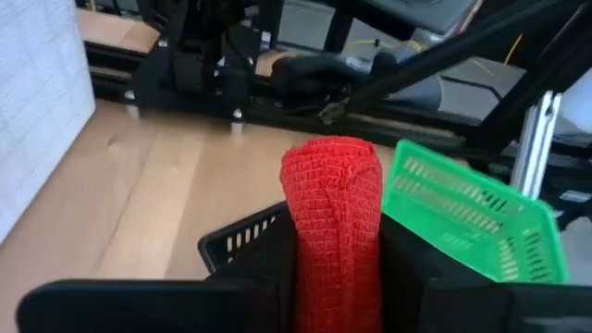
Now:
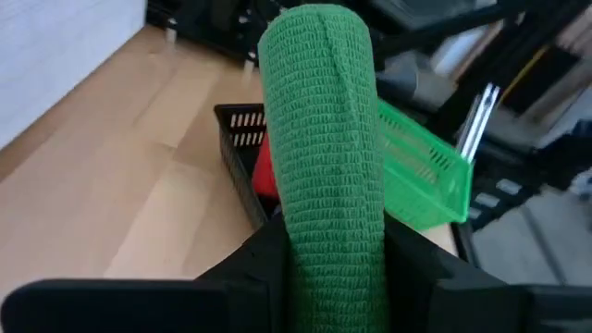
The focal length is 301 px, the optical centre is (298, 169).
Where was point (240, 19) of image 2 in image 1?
[215, 73]
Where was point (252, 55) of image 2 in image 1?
[237, 114]
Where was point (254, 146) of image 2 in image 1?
hidden
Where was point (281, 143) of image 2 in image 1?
moved
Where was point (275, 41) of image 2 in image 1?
moved
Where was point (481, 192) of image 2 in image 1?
hidden
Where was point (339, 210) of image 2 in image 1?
moved
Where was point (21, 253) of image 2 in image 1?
out of view
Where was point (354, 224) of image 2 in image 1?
moved
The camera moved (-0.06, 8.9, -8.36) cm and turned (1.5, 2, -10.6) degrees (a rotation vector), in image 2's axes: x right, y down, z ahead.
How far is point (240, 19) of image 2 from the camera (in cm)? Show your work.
Same point in image 1: (215, 73)
Lens distortion: small
With the camera's turn undone = (215, 73) rotated by (-1.5, -2, 10.6) degrees = (223, 66)
Parallax in y = 66 − 19 = 47 px
Pixels from centre = 66 − 169 = -103 px
Depth = (focal length × move down − pixels from centre × move ahead) ÷ parallax = (301 × 8.9 − (-103) × (-8.36)) ÷ 47 = (2678.9 − 861.08) ÷ 47 = 1817.82 ÷ 47 = 38.7 cm
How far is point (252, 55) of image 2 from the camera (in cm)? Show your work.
Same point in image 1: (237, 114)
Lens distortion: small
With the camera's turn undone = (237, 114) rotated by (-1.5, -2, 10.6) degrees = (237, 110)
Parallax in y = 110 − 55 = 55 px
Pixels from centre = 110 − 169 = -59 px
Depth = (focal length × move down − pixels from centre × move ahead) ÷ parallax = (301 × 8.9 − (-59) × (-8.36)) ÷ 55 = (2678.9 − 493.24) ÷ 55 = 2185.66 ÷ 55 = 39.7 cm
